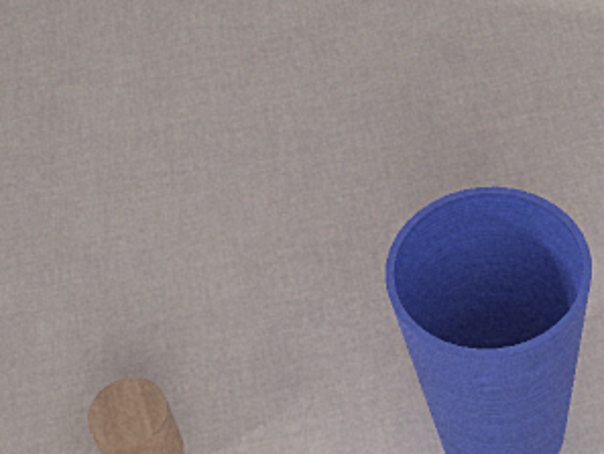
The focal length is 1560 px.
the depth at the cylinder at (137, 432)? I'd estimate 60.8 cm.
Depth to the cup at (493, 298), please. The cup at (493, 298) sits about 59.8 cm away.
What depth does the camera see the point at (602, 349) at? Around 63.8 cm.
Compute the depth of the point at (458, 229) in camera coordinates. Close to 56.8 cm.
